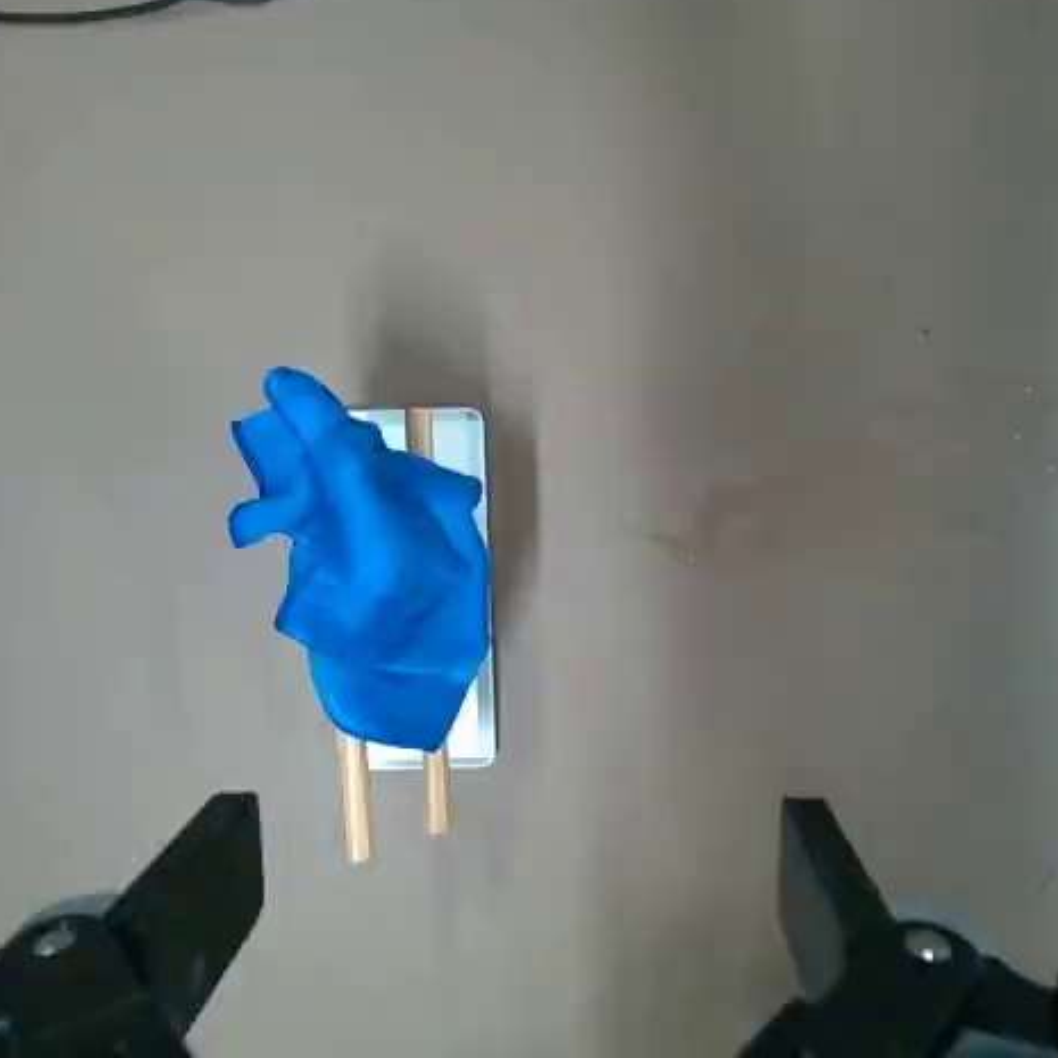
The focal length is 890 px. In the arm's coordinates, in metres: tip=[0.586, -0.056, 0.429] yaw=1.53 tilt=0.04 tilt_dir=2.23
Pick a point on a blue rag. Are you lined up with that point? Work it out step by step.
Blue rag: at (383, 604)
Going straight down, the gripper lands at: (549, 537)
Error right in the image ≈ -0.077 m
Error up in the image ≈ -0.012 m
Image right, in the arm's axes = (cos(yaw), sin(yaw)) = (cos(1.53), sin(1.53)) = (0.041, 0.999)
Image up, in the arm's axes = (-sin(yaw), cos(yaw)) = (-0.999, 0.041)
Move = error right * image right + error up * image up = -0.077 * (0.041, 0.999) + (-0.012) * (-0.999, 0.041) = (0.009, -0.077) m
Goal = tip + move = (0.586, -0.056) + (0.009, -0.077) = (0.595, -0.133) m
Distance to move = sqrt(0.009^2 + (-0.077)^2) = 0.078 m
Lined up (within 0.02 m)? 0.078 >= 0.02, so no
